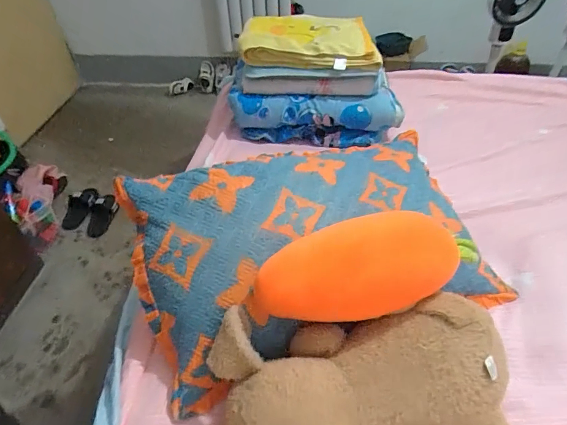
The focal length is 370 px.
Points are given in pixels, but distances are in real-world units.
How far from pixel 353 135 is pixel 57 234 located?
1324 mm

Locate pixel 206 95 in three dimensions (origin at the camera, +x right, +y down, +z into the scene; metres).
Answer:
(-0.533, -0.812, 2.596)

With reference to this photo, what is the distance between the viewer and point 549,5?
81.72 inches

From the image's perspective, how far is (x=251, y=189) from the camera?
673mm

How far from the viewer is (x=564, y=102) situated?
1.335 metres

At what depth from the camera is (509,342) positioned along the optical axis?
70.6cm

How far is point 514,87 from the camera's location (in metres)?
1.393

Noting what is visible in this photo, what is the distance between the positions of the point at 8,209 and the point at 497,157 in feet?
5.996

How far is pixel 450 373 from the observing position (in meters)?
0.523

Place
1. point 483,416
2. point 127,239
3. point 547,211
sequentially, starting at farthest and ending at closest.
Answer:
1. point 127,239
2. point 547,211
3. point 483,416

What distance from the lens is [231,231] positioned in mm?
632

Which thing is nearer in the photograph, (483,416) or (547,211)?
(483,416)

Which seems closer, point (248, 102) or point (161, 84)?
point (248, 102)

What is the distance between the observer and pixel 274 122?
44.27 inches

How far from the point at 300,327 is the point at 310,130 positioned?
2.280 ft

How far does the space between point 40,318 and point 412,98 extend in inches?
63.45

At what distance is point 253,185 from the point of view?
0.677 m

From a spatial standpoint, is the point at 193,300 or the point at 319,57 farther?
the point at 319,57

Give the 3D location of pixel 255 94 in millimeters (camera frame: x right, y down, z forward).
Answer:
(-84, -354, 1115)

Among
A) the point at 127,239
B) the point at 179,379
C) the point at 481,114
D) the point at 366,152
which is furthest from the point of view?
the point at 127,239

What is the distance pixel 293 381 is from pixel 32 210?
156.5 cm

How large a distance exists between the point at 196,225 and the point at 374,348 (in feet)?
1.138

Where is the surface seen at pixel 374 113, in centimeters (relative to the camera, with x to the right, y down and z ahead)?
(27.3, -29.6, 111.8)
